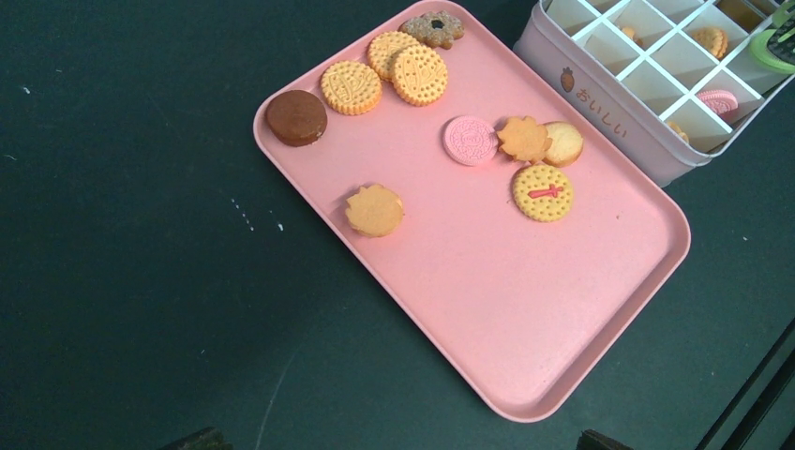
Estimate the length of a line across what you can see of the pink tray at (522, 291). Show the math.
True span ~ 30.6 cm
Opposite edges: (333, 56), (615, 338)
Span in the image = sqrt((615 - 333)**2 + (338 - 56)**2) = 399 px
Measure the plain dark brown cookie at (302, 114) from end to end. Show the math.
True span ~ 4.3 cm
Opposite edges: (271, 130), (323, 105)
Span in the image = sqrt((323 - 271)**2 + (130 - 105)**2) = 58 px
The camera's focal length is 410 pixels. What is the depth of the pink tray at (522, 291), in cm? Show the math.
Distance from the camera = focal length * true span / span in the image = 410 * 30.6 / 399 = 31.4 cm
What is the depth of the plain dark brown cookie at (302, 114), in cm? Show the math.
Distance from the camera = focal length * true span / span in the image = 410 * 4.3 / 58 = 30.4 cm
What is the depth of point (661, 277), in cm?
30.4
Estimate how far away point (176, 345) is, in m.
0.268
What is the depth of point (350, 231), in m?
0.300
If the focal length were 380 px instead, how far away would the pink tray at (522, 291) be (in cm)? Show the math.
Distance from the camera = focal length * true span / span in the image = 380 * 30.6 / 399 = 29.1 cm
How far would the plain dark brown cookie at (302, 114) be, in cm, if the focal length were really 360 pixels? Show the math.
Distance from the camera = focal length * true span / span in the image = 360 * 4.3 / 58 = 26.7 cm
